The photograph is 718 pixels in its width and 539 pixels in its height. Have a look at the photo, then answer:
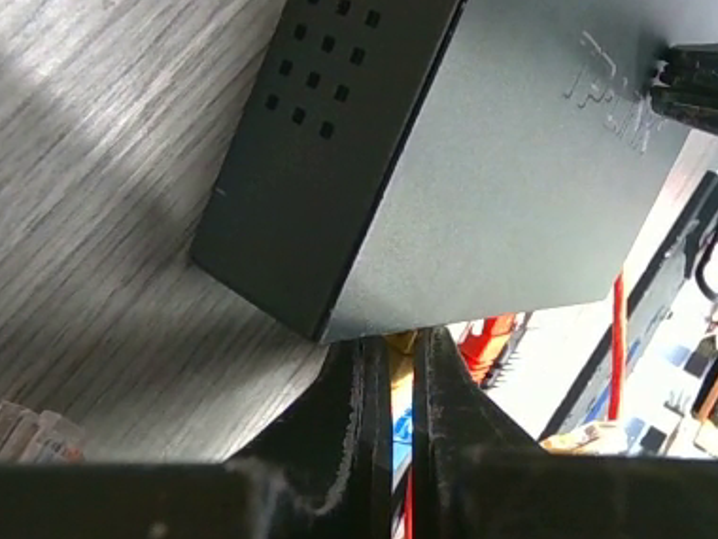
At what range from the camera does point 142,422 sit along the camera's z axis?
0.385 ft

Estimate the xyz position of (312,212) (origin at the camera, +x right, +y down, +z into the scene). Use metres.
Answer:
(-0.006, -0.007, 0.096)

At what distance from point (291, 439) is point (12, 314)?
0.117 ft

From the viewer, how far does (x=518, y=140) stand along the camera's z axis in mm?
116

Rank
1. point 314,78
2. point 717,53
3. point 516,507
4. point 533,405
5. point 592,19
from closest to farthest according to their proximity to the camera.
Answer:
1. point 516,507
2. point 314,78
3. point 592,19
4. point 717,53
5. point 533,405

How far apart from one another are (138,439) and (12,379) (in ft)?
0.097

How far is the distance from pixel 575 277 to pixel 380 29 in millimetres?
109

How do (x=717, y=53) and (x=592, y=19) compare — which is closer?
(x=592, y=19)

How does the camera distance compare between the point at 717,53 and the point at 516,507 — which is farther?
the point at 717,53

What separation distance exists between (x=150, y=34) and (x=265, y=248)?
0.030 metres

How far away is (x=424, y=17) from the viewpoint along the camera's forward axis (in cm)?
8.8

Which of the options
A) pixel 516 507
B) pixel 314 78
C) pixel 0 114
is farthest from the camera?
pixel 314 78

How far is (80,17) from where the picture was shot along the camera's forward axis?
77 mm

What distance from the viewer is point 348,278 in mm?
94

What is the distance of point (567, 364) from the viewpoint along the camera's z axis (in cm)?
35.9

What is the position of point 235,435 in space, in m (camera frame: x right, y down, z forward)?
(-0.023, 0.031, 0.141)

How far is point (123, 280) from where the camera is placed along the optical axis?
0.100 metres

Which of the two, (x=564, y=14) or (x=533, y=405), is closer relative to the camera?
(x=564, y=14)

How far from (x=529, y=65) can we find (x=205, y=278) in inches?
2.28

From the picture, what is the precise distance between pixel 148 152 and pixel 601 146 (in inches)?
3.82

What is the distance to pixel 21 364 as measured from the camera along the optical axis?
93 mm

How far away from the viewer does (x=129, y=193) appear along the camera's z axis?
9.4 cm

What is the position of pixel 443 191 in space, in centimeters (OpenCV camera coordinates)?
(1.2, -1.1, 10.4)
